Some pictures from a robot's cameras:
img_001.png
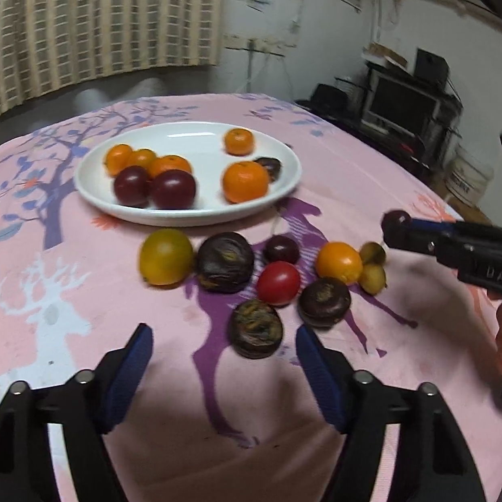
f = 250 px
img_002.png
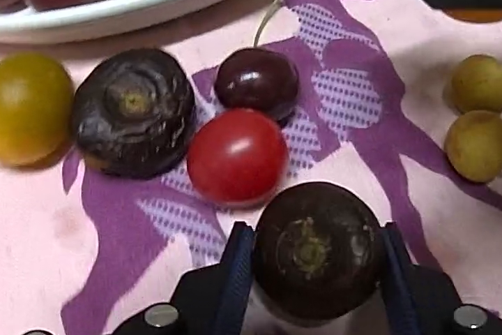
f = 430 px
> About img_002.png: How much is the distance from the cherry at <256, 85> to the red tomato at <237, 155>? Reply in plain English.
The estimated distance from the red tomato at <237, 155> to the cherry at <256, 85> is 1.2 inches.
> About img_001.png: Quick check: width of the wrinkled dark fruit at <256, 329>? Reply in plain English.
The wrinkled dark fruit at <256, 329> measures 1.3 inches across.
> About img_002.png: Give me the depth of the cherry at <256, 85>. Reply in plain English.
Along the camera's viewing axis, the cherry at <256, 85> is 5.5 inches out.
